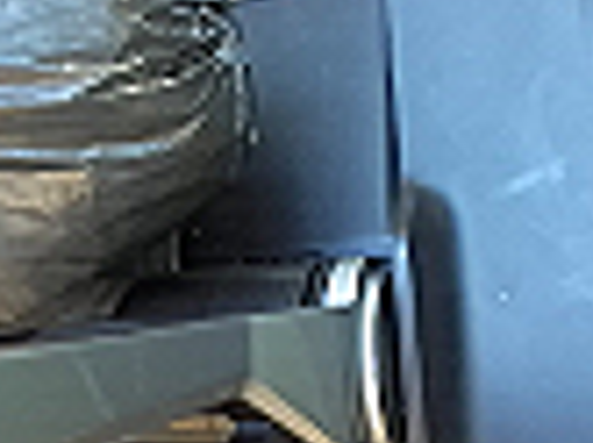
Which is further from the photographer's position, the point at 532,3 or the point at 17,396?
the point at 532,3

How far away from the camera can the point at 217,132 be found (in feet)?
1.15

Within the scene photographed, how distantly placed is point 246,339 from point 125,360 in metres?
0.07

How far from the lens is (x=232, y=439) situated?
0.30 metres

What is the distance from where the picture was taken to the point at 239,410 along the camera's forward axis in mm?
288

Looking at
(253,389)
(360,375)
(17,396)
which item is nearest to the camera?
(17,396)

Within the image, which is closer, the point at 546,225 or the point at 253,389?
the point at 253,389

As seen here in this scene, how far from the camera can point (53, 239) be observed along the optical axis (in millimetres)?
290

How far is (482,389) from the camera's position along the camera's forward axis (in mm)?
383

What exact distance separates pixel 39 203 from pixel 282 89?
0.26 m

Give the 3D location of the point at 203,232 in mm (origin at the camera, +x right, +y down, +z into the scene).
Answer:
(-74, 9, 522)

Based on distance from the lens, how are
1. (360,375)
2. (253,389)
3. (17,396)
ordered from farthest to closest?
(360,375)
(253,389)
(17,396)

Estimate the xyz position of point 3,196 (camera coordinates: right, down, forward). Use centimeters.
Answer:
(-12.3, -1.1, 27.8)

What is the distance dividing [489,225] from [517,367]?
90 mm

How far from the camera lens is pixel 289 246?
1.614ft

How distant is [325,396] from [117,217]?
133mm

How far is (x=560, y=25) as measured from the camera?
0.42 metres

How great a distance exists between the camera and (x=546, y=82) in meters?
0.41

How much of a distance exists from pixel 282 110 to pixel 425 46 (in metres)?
0.12

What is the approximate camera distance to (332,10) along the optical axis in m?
0.50

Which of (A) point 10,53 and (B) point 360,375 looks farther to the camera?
(B) point 360,375

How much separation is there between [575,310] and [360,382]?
0.14 m

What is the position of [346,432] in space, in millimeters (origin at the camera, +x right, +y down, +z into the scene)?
(26, 111, 337)
